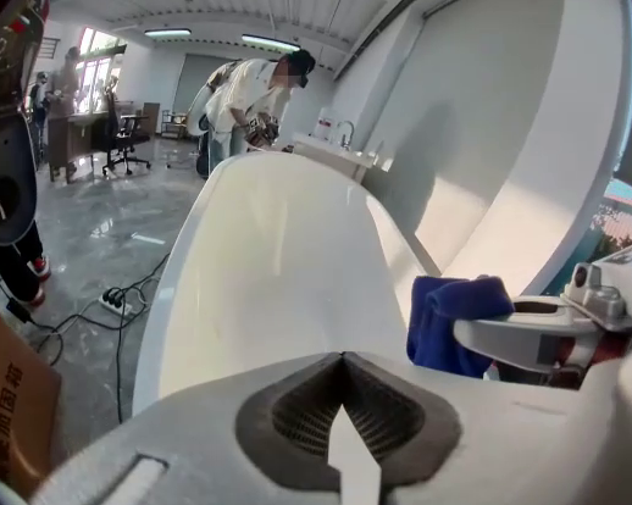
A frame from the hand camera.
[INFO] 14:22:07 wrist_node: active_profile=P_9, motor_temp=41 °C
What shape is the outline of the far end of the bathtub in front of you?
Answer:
Rounded and curved
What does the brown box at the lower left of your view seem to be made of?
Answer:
It seems to be made of cardboard.
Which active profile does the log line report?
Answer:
The log line reports the active profile as P_9.
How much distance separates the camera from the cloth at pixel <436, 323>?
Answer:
About 0.109m.
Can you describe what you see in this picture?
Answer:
A white bathtub stretches out in front of a gripper in a bright room, with a blue cloth held at the right, a person in a white shirt bending over near a sink, and cables and a brown box on the grey floor to the left.
